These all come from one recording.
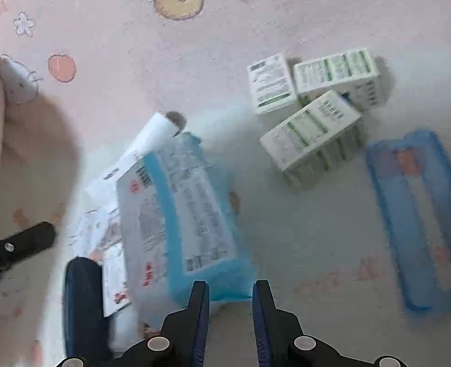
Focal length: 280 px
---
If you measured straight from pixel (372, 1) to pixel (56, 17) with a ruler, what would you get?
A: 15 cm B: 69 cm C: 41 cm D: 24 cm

C

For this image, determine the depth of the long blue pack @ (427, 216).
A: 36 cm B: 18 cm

B

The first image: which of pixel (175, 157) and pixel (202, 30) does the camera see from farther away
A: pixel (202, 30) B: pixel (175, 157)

A

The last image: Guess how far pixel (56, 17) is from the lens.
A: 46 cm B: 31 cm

B

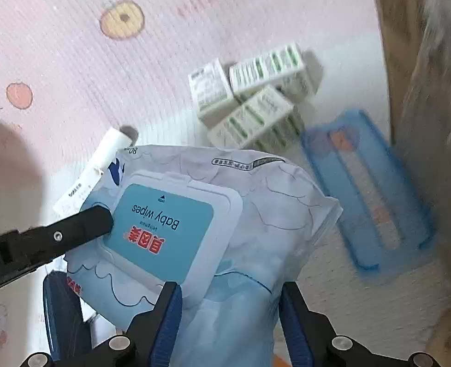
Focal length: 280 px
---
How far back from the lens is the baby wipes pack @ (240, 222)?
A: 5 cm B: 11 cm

B

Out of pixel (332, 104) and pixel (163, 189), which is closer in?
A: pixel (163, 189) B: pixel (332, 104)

A

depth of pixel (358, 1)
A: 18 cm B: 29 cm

B

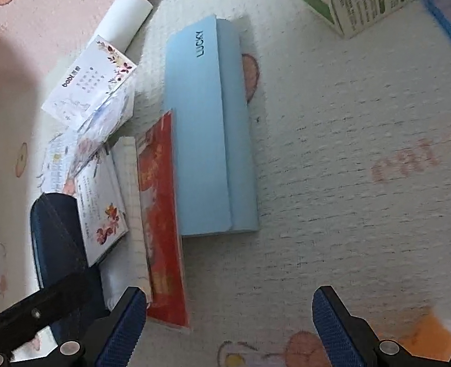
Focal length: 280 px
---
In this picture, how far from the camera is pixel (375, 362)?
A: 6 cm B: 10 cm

A

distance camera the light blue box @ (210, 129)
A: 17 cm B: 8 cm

A

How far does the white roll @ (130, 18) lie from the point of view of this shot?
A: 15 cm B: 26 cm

B

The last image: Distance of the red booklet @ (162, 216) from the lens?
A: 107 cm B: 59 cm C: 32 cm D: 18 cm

D

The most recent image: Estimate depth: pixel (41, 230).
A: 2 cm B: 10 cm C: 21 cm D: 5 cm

C

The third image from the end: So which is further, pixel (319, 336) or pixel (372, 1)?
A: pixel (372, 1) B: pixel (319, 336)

A

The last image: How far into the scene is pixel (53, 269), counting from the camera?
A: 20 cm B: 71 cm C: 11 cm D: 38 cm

A

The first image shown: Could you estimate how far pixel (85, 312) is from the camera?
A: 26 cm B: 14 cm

A

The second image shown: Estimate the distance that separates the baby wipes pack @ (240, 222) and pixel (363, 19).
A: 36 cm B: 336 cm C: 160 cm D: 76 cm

A

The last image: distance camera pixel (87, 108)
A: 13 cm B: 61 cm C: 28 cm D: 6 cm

C

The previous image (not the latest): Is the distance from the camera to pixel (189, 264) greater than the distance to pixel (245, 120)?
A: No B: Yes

A

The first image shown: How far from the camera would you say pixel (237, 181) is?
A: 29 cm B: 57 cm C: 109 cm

A

